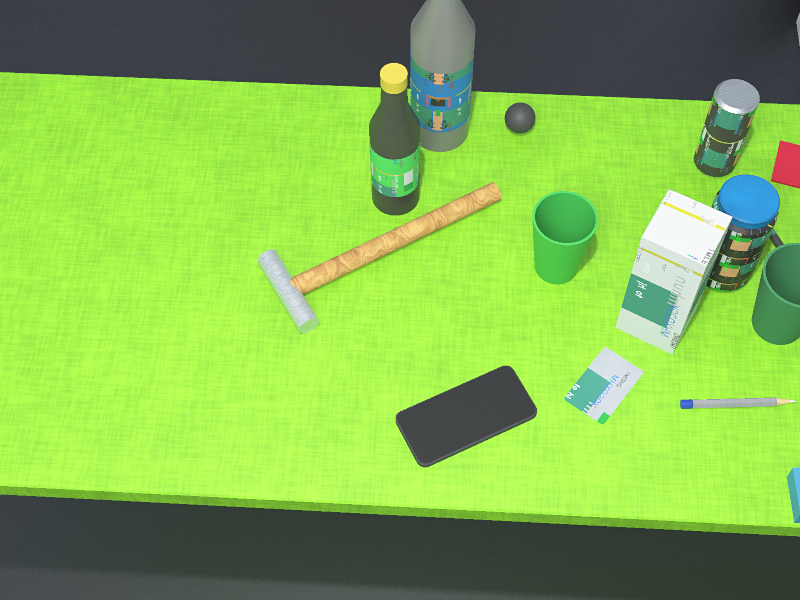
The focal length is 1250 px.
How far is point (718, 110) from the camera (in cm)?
147.6
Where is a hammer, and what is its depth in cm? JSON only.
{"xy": [364, 254], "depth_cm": 149.2}
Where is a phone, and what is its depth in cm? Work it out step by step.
Position in the image: (465, 416)
Endpoints: (406, 442), (524, 388)
Apparent size = sqrt((524 - 406)**2 + (442 - 388)**2) = 130 px
Physical size ~ 15.0 cm
Distance = focal length * physical size / apparent size = 1250 * 15.0 / 130 = 144.2 cm
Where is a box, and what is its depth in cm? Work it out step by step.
Position in the image: (671, 270)
Endpoints: (636, 258), (705, 285)
Apparent size = sqrt((705 - 636)**2 + (285 - 258)**2) = 74 px
Physical size ~ 7.7 cm
Distance = focal length * physical size / apparent size = 1250 * 7.7 / 74 = 130.1 cm
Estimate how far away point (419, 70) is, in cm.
148.2
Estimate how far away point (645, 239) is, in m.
1.299
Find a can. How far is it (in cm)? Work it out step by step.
Position in the image: (726, 127)
Endpoints: (705, 121), (746, 135)
Apparent size = sqrt((746 - 705)**2 + (135 - 121)**2) = 43 px
Physical size ~ 5.1 cm
Distance = focal length * physical size / apparent size = 1250 * 5.1 / 43 = 148.3 cm
